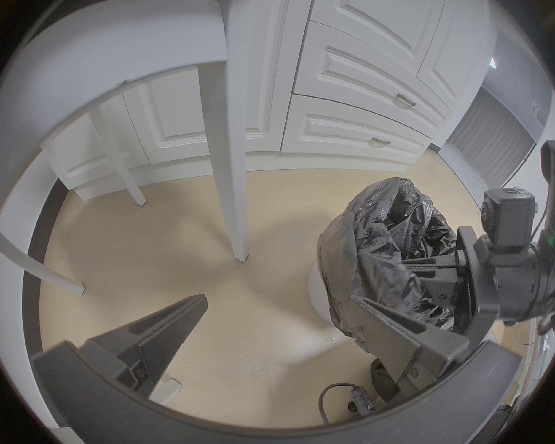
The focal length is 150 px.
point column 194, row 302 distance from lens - 7.9 centimeters
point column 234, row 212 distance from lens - 18.8 centimeters
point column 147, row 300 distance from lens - 25.9 centimeters
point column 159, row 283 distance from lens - 28.6 centimeters
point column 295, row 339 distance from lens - 27.3 centimeters
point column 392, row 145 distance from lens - 52.2 centimeters
